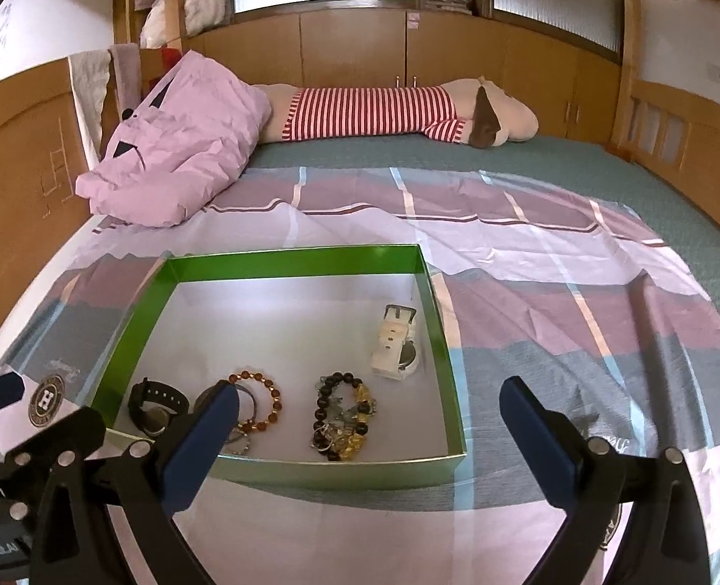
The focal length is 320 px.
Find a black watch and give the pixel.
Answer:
[156, 403]

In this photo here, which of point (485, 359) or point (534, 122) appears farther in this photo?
point (534, 122)

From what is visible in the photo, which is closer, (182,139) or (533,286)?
(533,286)

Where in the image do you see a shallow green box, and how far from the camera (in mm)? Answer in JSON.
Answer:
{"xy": [293, 261], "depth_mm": 299}

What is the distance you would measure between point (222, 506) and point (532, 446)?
218 millimetres

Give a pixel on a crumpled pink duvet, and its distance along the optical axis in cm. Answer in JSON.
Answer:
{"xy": [170, 148], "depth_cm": 49.6}

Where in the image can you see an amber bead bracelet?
(262, 400)

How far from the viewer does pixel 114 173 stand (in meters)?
0.45

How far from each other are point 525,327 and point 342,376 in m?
0.19

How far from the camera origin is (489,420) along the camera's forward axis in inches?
8.86

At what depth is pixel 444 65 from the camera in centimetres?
89.1

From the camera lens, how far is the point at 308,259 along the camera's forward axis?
29.7 centimetres

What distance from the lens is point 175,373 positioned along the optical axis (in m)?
0.27

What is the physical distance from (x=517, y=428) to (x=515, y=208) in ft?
1.64

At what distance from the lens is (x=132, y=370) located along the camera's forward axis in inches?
8.78

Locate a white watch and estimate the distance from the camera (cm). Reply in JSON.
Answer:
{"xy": [396, 347], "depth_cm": 22.2}

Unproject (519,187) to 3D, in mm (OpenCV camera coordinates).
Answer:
(319, -213, 551)

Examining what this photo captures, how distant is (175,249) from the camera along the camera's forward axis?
43.6 centimetres

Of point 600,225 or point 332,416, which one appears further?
point 600,225

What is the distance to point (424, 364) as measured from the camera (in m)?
0.27

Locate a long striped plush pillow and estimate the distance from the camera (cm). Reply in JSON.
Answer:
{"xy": [375, 111], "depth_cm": 81.0}

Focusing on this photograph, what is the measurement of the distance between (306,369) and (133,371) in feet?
0.54

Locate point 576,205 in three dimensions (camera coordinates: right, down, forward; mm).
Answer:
(426, -172, 498)
